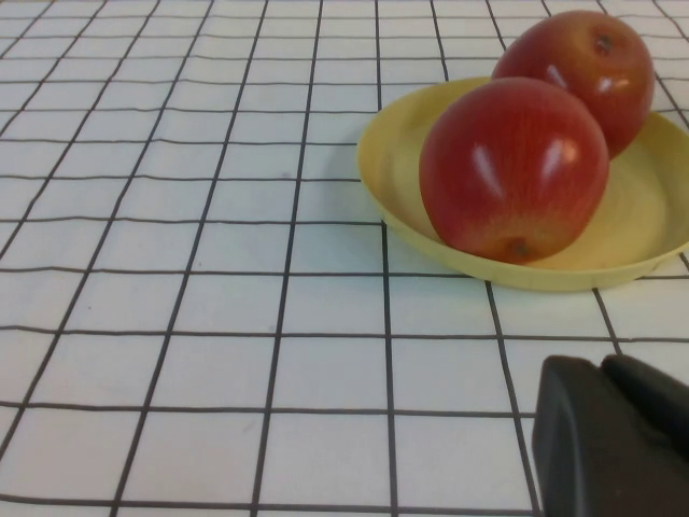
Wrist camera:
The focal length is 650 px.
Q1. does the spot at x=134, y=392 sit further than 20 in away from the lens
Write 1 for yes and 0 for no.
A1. 0

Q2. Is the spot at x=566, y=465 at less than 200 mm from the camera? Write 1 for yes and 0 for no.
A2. 1

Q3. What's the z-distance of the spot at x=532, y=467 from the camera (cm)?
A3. ~23.4 cm

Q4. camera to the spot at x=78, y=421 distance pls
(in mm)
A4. ~252 mm

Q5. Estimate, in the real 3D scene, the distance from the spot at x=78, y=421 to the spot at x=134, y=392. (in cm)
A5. ~2.3 cm

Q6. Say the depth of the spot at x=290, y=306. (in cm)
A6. ~29.6 cm

